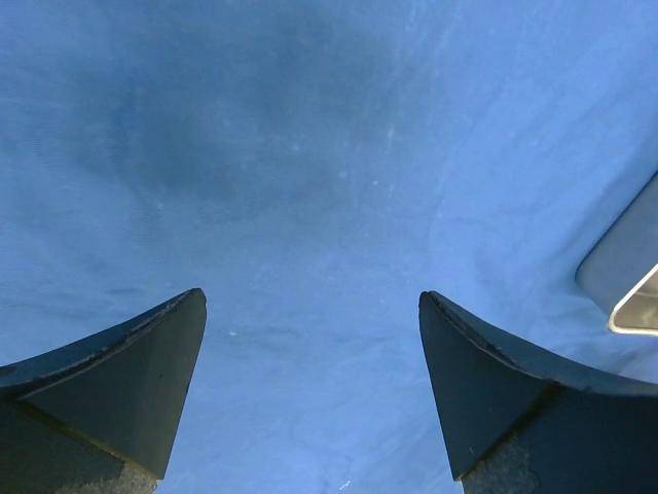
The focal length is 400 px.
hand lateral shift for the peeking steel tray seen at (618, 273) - 204 mm to the right
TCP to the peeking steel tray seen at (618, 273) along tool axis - 80 mm
